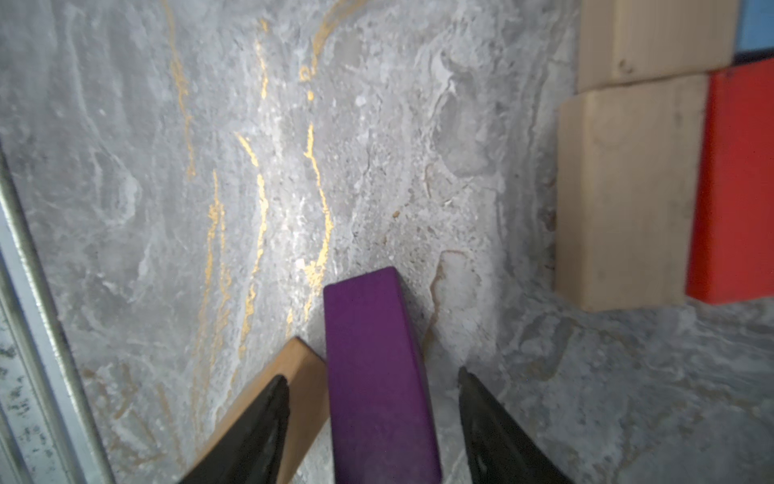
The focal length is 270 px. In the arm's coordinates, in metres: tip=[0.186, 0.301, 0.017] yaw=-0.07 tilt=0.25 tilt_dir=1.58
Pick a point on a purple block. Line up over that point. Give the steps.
Purple block: at (385, 446)
Spot straight below the gripper: (376, 391)
Error right in the picture: about 0.003 m
Error up in the picture: about 0.007 m (measured parallel to the ground, though from here the point appears below the landing spot)
Picture right, in the arm's axes = (cos(yaw), sin(yaw)) = (cos(-0.07), sin(-0.07)) = (0.998, -0.070)
Picture up, in the arm's axes = (-sin(yaw), cos(yaw)) = (0.070, 0.998)
Move = error right * picture right + error up * picture up = 0.003 * (0.998, -0.070) + 0.007 * (0.070, 0.998) = (0.003, 0.007) m
Goal = tip + move = (0.186, 0.301) + (0.003, 0.007) = (0.189, 0.308) m
Distance to move = sqrt(0.003^2 + 0.007^2) = 0.008 m
Lined up to begin with (within 0.02 m)? 0.008 < 0.02, so yes
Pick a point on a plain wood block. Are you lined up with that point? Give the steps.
Plain wood block: at (630, 132)
Spot straight below the gripper: (376, 391)
Error right in the picture: about 0.070 m
Error up in the picture: about 0.080 m
Picture right, in the arm's axes = (cos(yaw), sin(yaw)) = (cos(-0.07), sin(-0.07)) = (0.998, -0.070)
Picture up, in the arm's axes = (-sin(yaw), cos(yaw)) = (0.070, 0.998)
Move = error right * picture right + error up * picture up = 0.070 * (0.998, -0.070) + 0.080 * (0.070, 0.998) = (0.075, 0.075) m
Goal = tip + move = (0.186, 0.301) + (0.075, 0.075) = (0.261, 0.376) m
Distance to move = sqrt(0.075^2 + 0.075^2) = 0.106 m
Lined up (within 0.02 m)? 0.106 >= 0.02, so no
